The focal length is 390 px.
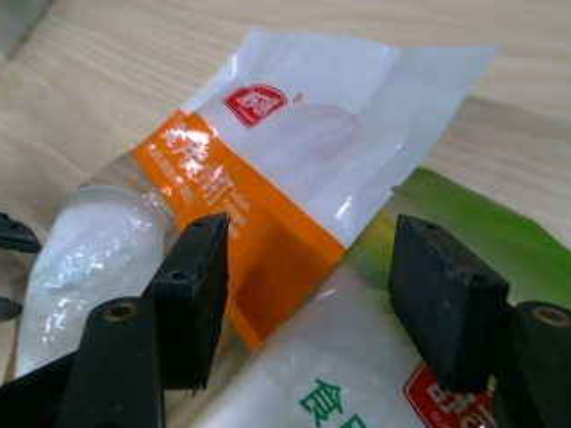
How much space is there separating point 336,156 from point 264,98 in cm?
5.0

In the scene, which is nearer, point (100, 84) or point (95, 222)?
point (95, 222)

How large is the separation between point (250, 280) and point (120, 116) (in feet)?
0.503

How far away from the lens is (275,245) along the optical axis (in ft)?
0.472

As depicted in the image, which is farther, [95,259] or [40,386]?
[95,259]

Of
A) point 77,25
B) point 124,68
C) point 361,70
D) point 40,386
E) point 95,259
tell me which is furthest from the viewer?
point 77,25

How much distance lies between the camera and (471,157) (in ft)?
0.504

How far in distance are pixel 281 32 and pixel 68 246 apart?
0.149m

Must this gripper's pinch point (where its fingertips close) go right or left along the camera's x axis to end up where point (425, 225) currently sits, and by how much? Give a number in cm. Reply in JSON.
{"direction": "right", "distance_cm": 2.8}

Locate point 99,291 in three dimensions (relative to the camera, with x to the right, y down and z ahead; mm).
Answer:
(-75, 31, 153)

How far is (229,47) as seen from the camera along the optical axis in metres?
0.221

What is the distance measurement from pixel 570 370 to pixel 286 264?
93 millimetres

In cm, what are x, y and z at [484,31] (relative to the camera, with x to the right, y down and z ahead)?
(8.6, -7.9, 17.0)

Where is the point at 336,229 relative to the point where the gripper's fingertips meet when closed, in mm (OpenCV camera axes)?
(13, -1, 28)

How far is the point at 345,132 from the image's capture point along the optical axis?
166 mm

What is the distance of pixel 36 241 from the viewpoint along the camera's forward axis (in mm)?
181

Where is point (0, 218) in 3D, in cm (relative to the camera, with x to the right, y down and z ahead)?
(-13.6, 0.2, 17.9)

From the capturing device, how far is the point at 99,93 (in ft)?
0.819

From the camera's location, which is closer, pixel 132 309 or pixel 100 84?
pixel 132 309

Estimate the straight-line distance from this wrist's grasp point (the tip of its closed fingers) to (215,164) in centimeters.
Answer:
7.4

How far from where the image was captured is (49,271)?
16.0 centimetres

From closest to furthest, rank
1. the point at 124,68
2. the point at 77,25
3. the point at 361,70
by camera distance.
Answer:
the point at 361,70 → the point at 124,68 → the point at 77,25

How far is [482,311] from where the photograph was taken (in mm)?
71

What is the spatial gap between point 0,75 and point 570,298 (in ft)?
1.273

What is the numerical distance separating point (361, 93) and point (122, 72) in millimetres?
162

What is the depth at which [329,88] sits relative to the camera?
181 mm

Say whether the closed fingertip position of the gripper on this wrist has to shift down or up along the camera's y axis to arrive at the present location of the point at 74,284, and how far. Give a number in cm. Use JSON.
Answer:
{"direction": "down", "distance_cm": 2.2}
